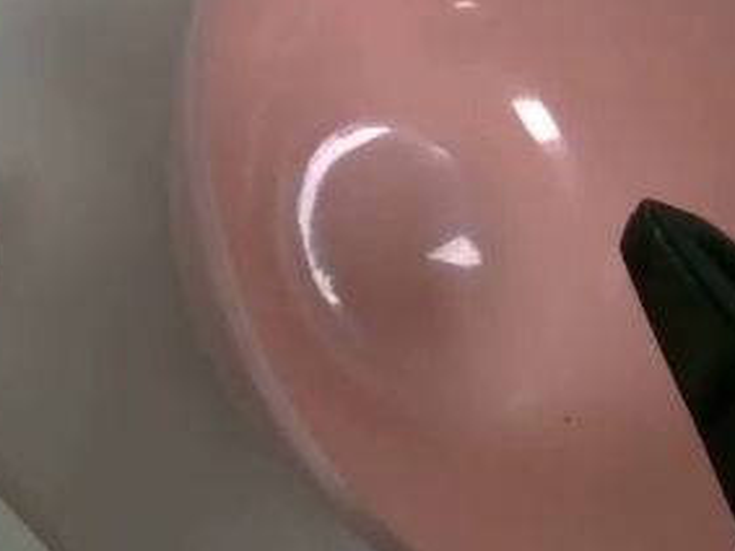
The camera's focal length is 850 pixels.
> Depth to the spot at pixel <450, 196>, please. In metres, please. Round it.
0.21
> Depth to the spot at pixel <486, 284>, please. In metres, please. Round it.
0.21
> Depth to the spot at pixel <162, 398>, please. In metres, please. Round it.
0.17
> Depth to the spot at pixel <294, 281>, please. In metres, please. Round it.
0.18
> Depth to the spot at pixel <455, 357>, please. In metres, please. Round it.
0.20
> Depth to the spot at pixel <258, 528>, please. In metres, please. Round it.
0.18
